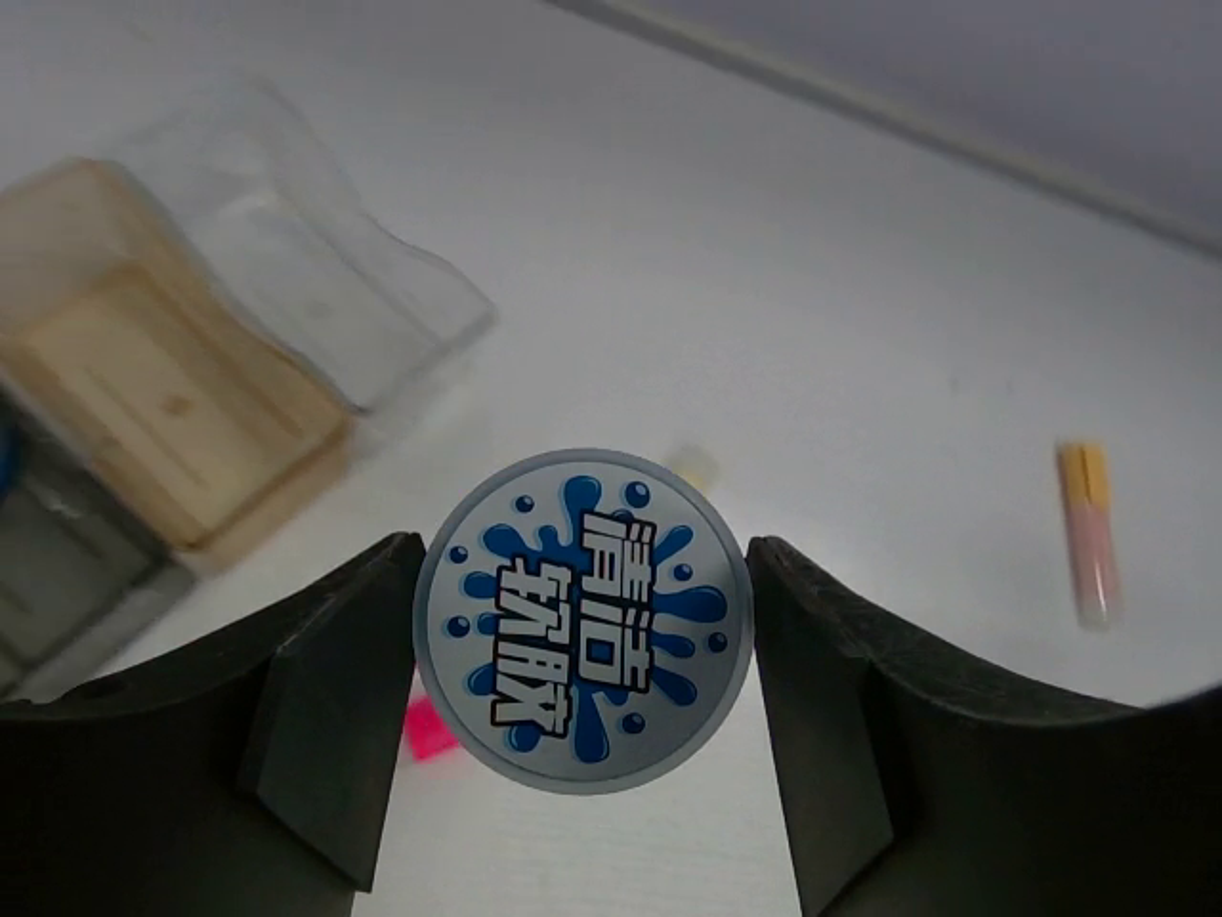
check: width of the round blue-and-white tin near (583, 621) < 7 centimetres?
yes

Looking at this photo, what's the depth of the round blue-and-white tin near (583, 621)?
119 millimetres

